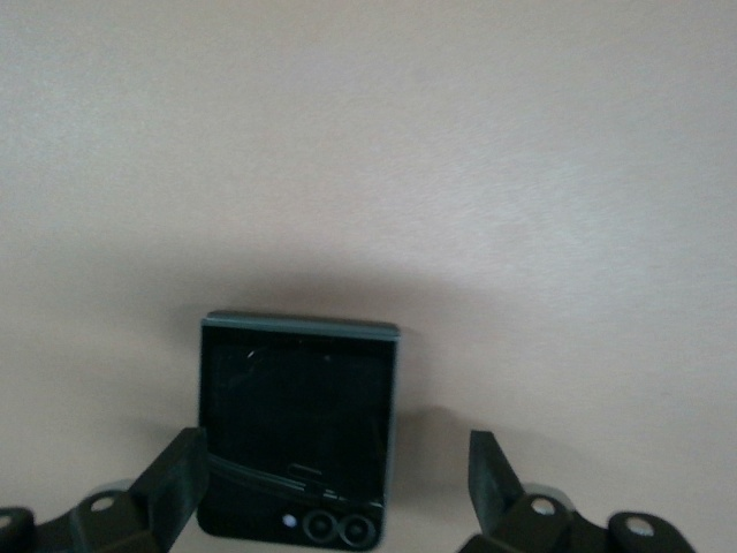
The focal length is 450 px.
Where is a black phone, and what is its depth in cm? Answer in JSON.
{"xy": [297, 388], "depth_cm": 15.4}
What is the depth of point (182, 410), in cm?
17.7
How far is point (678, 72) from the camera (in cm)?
16.1
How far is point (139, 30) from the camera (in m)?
0.173
